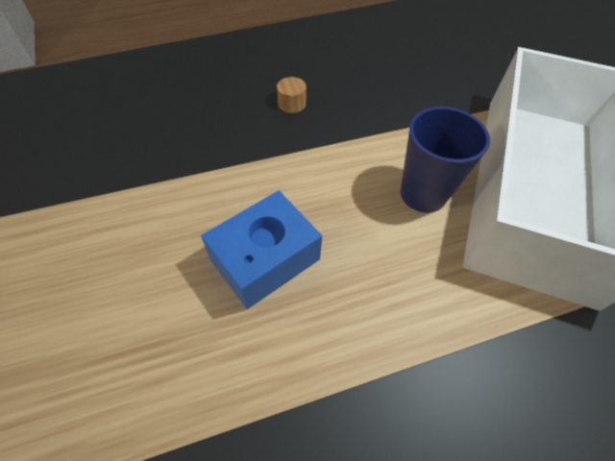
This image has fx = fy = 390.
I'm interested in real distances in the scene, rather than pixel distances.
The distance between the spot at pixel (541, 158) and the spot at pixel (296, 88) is 28 cm.
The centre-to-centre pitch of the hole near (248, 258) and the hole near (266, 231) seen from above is 3 cm.
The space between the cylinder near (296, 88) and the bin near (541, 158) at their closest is 21 cm.
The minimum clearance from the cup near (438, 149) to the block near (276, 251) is 10 cm.
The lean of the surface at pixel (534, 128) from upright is 90 deg.
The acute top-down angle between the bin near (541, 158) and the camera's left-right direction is 70 deg.
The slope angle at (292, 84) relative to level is 0 deg.
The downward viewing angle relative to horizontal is 56 deg.
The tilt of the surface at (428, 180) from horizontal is 83 deg.
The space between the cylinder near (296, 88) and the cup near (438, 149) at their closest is 15 cm.
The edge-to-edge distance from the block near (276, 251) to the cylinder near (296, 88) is 15 cm.
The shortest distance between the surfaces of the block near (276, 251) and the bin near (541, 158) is 13 cm.
